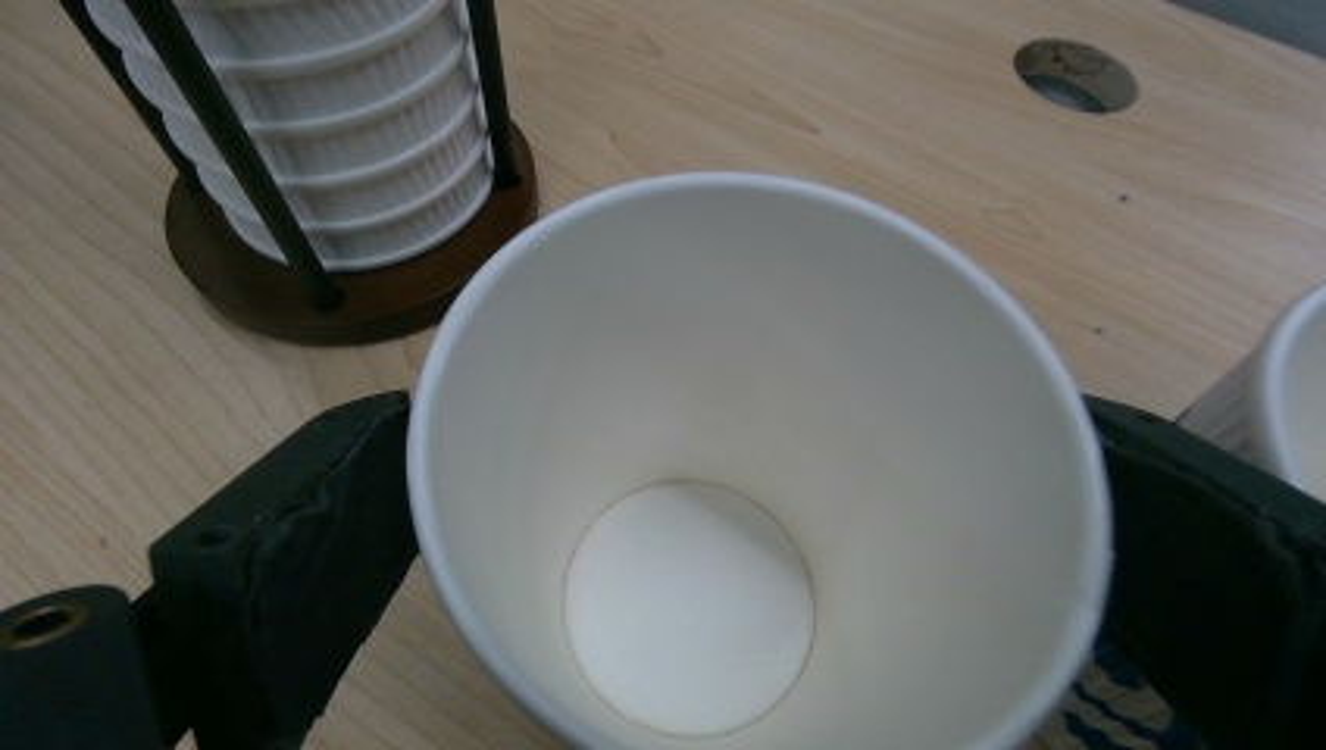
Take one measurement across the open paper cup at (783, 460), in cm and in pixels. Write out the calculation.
True size ≈ 7.3 cm
Edge pixels: (408, 460), (1102, 460)
Apparent size = 1102 − 408 = 694 px
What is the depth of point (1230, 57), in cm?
29.1
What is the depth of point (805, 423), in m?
0.109
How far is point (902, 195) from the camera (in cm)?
23.2
